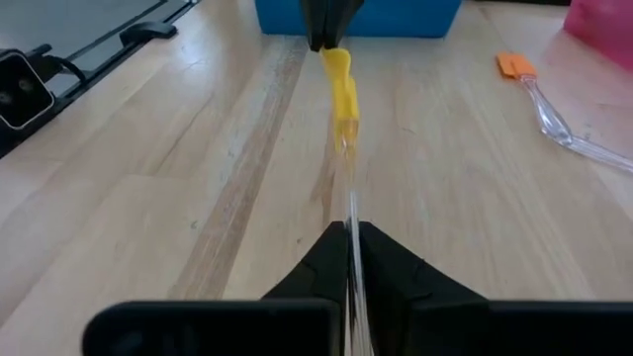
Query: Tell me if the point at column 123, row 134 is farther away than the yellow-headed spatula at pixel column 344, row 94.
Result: Yes
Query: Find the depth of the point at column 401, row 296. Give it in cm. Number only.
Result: 6
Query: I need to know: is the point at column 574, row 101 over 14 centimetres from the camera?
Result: Yes
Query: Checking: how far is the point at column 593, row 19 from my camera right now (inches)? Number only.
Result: 16
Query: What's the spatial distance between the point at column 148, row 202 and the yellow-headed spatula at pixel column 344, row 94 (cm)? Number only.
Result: 15
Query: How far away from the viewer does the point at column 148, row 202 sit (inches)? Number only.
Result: 8
